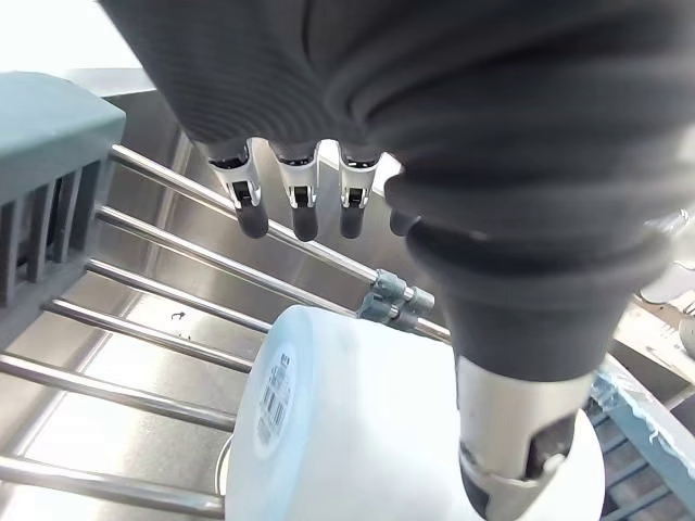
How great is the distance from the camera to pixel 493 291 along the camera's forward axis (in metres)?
0.054

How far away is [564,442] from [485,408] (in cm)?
2.1

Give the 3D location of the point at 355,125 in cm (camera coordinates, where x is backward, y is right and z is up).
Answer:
(-6.9, 0.0, 3.0)

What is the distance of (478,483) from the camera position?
0.248 ft

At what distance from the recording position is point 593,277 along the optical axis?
0.051 meters

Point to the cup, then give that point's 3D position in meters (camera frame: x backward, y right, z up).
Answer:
(358, 424), at (-0.094, 0.000, -0.044)

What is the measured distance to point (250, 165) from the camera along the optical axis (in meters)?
0.138

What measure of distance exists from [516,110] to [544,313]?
3.1 centimetres

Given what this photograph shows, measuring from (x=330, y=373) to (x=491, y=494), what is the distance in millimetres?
51

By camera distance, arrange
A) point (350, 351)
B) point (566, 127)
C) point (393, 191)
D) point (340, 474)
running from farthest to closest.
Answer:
point (350, 351) → point (340, 474) → point (393, 191) → point (566, 127)

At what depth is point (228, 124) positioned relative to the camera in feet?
0.280

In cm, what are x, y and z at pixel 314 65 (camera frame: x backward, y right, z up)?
(-5.8, -0.8, 3.6)

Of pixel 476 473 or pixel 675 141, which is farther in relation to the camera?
pixel 476 473

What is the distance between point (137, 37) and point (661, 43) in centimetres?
8.4

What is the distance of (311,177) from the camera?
162 mm

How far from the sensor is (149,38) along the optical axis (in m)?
0.061

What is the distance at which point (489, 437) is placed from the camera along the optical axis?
0.227ft
